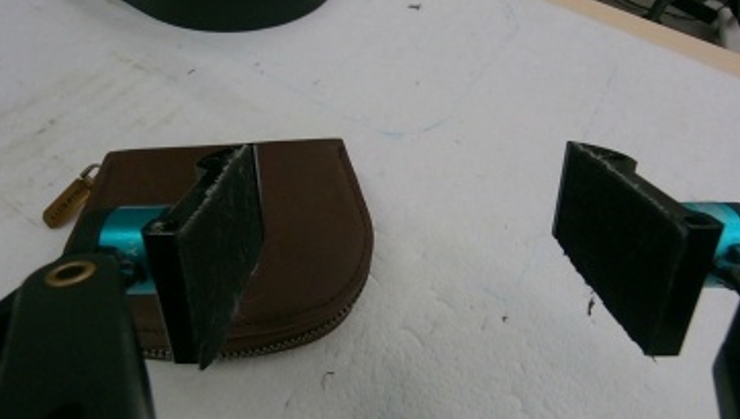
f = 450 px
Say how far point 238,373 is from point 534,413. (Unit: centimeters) Just about 10.5 centimeters.
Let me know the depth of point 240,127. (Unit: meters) I'd estimate 0.229 meters.
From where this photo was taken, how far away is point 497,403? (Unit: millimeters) 159 millimeters or so.
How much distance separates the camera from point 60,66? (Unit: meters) Somewhere near 0.246 meters.
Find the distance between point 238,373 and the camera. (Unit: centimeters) Close to 15.8 centimeters.
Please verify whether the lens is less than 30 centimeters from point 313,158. Yes
